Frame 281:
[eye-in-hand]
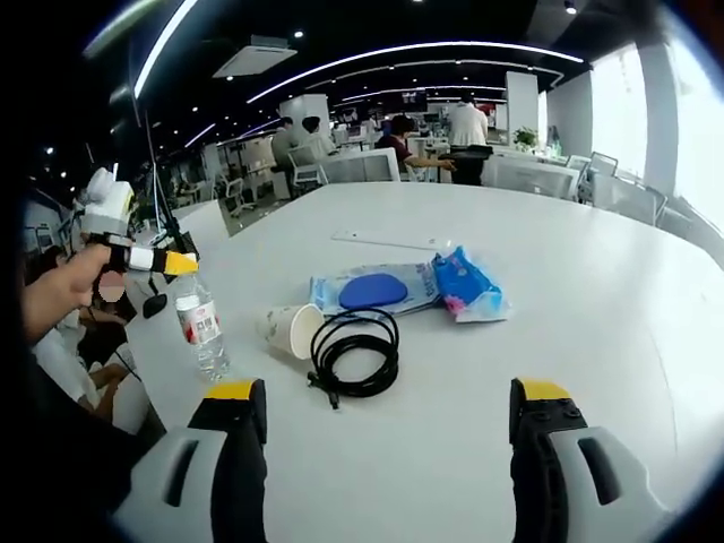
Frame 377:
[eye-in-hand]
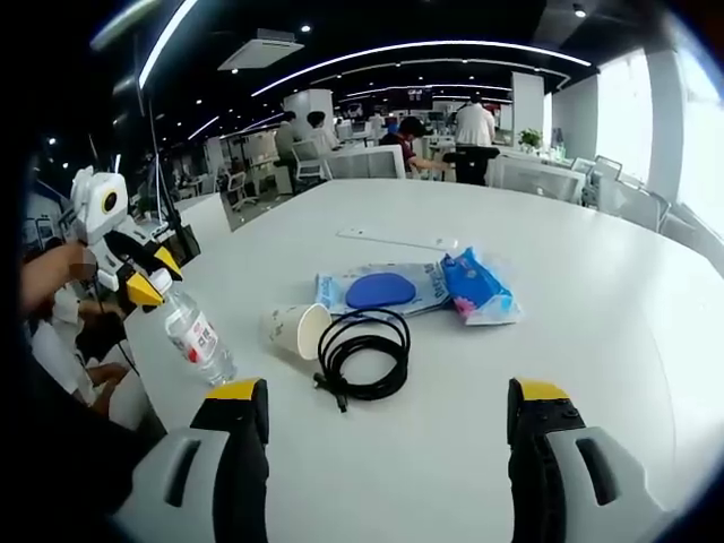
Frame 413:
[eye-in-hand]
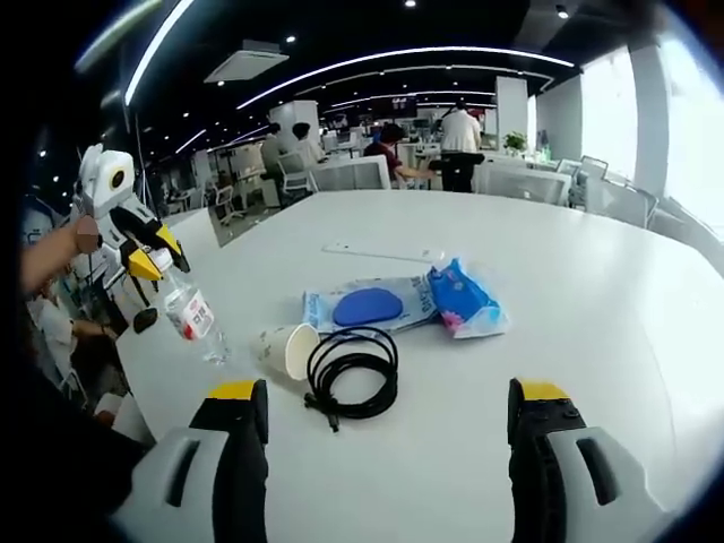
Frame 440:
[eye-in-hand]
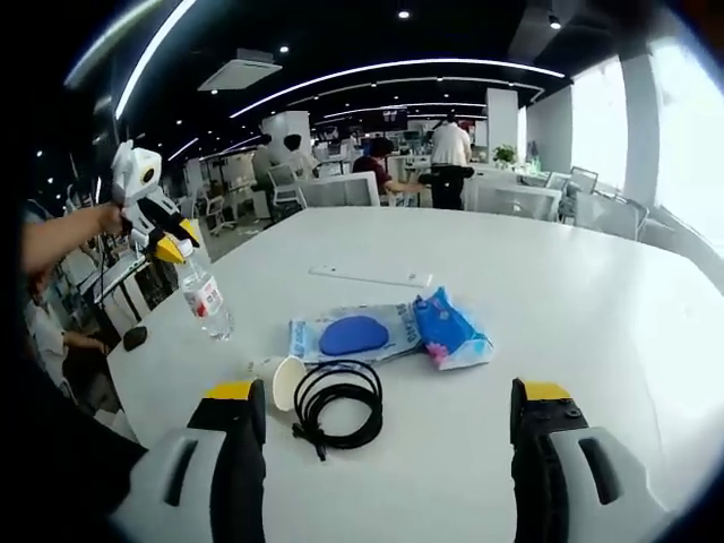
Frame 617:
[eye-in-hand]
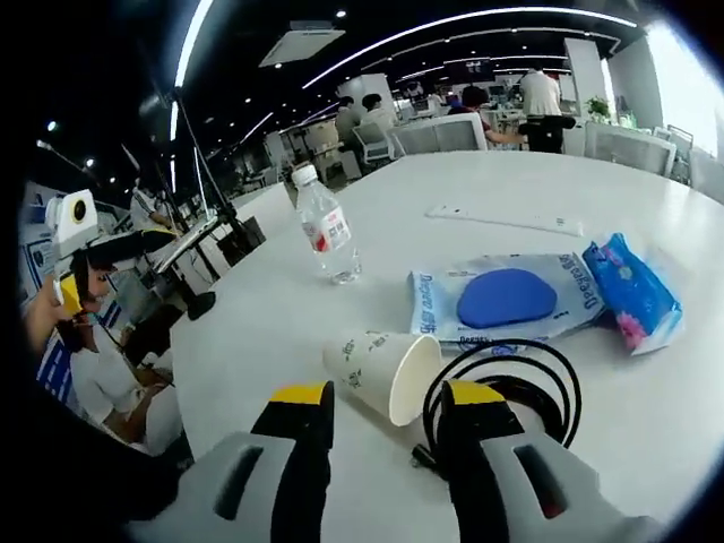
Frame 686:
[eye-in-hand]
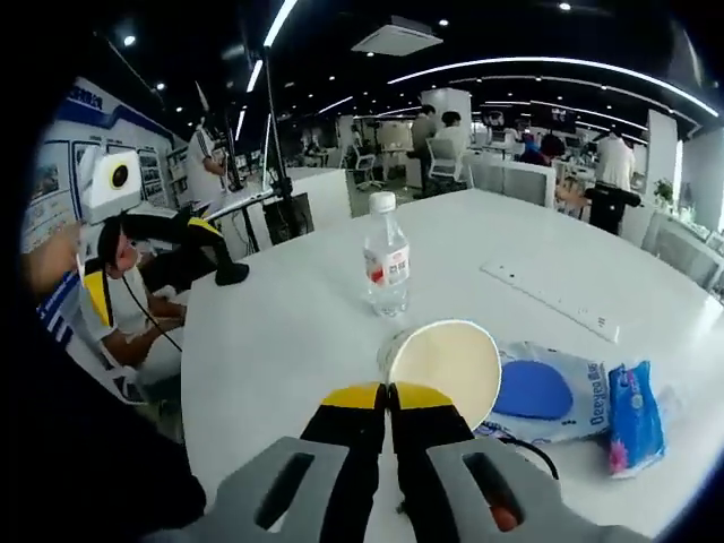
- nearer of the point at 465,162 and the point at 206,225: the point at 206,225
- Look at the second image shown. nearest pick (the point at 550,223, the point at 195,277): the point at 195,277
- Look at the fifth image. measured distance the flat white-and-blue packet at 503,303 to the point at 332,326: 21.3 centimeters
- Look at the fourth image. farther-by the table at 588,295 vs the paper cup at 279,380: 15.6 centimeters
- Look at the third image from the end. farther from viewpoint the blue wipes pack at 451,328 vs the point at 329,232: the point at 329,232
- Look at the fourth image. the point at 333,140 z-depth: 348.6 centimeters
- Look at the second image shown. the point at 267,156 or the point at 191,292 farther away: the point at 267,156
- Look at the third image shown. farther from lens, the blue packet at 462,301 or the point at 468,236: the point at 468,236
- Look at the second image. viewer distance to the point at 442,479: 17.1 centimeters
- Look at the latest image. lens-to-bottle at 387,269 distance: 30.6 centimeters
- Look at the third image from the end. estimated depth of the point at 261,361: 29.1 centimeters
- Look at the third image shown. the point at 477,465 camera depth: 18.0 centimeters
